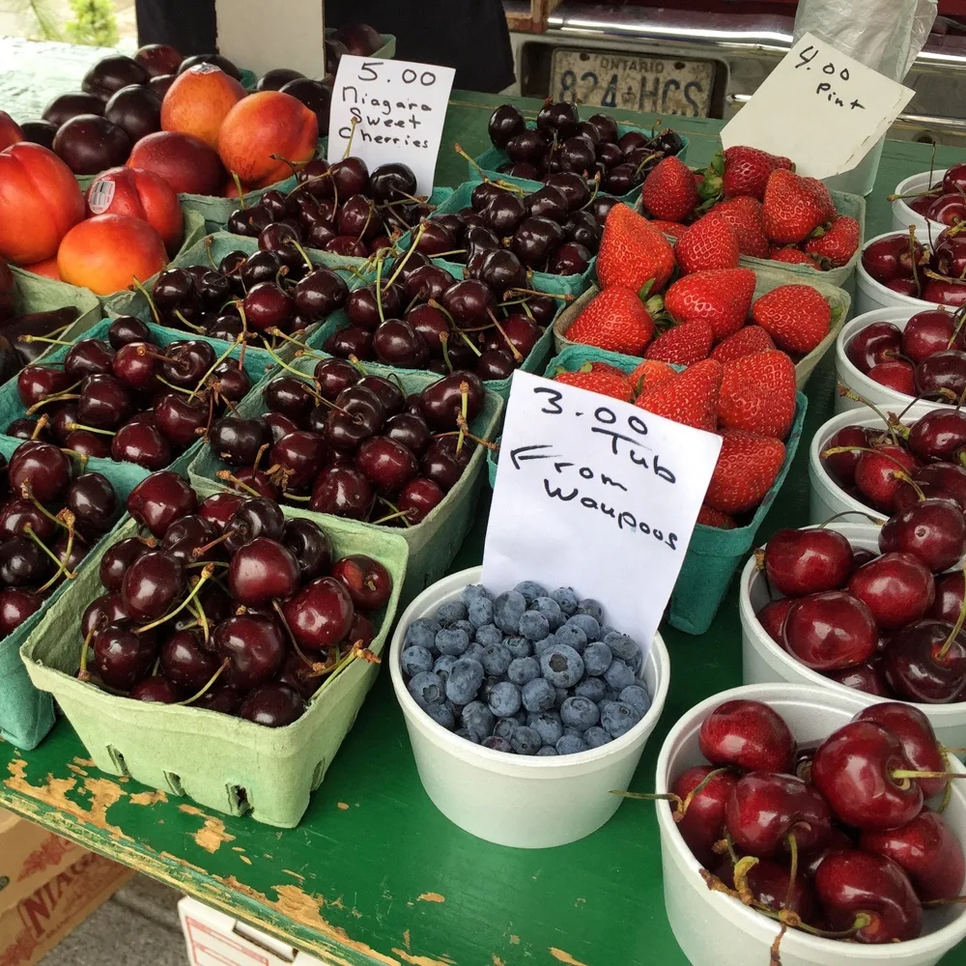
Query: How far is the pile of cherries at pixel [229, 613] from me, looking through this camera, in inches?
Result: 26.2 inches
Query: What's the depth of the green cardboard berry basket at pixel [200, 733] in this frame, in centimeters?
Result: 61.1 centimeters
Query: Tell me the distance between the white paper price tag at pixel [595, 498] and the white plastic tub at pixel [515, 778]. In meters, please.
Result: 0.131 meters
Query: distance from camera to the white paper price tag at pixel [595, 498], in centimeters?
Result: 65.3 centimeters
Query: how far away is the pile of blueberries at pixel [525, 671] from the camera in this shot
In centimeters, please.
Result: 62.9 centimeters
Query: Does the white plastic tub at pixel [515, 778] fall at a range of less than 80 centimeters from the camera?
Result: yes
